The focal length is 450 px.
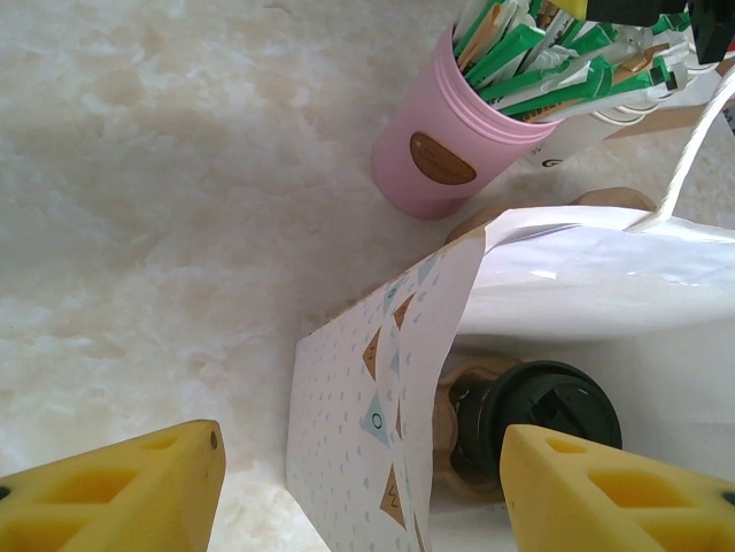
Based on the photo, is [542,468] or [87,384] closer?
[542,468]

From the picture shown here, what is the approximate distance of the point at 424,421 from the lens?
0.343 feet

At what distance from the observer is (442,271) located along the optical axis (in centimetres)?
12.3

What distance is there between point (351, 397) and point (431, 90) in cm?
23.1

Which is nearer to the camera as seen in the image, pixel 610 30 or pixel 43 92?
pixel 610 30

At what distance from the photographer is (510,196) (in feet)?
1.536

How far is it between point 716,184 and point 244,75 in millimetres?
591

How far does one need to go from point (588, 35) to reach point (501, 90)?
0.167 feet

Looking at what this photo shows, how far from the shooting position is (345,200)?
1.348 feet

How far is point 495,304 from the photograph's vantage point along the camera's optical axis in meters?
0.235

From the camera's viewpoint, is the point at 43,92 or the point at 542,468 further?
the point at 43,92

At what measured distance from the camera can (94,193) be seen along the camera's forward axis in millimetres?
348

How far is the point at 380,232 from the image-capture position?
412mm

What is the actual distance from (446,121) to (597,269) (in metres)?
0.174

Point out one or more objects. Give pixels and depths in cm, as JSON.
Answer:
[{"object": "paper bag", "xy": [597, 288], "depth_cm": 20.7}, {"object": "counter", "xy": [172, 173], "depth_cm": 37.1}]

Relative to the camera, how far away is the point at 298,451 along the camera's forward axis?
0.272 meters

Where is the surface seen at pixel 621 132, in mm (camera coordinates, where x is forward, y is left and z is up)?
(531, -311, 174)

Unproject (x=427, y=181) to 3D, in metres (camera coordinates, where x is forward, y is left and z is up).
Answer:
(0.369, -0.055, 0.080)
